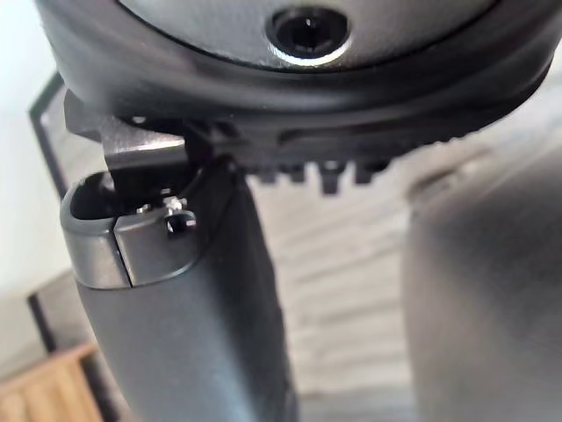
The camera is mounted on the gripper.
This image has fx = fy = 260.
**Question:** Quick one: depth of the surface at x=443, y=68?
**Answer:** about 51 mm

**Question:** Which object lies further away from the lens, the surface at x=367, y=232 or the surface at x=248, y=367?
**Answer:** the surface at x=367, y=232

**Question:** Determine the distance from the surface at x=255, y=400 to the surface at x=367, y=232.
**Answer:** about 564 mm

**Question:** What's the as-the-crow-flies distance from the surface at x=319, y=143 to the surface at x=460, y=134?
**Answer:** about 36 mm

